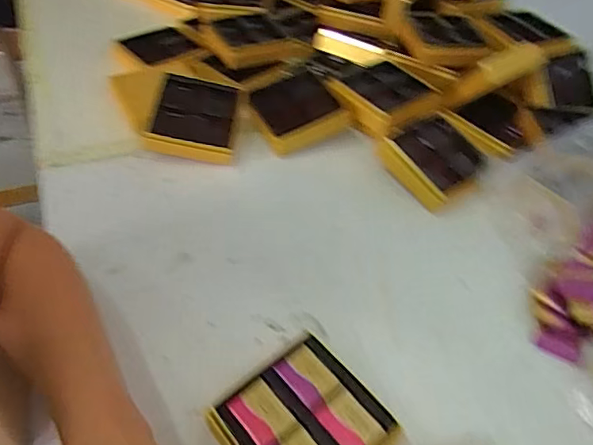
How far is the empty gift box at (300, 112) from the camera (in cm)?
62.4
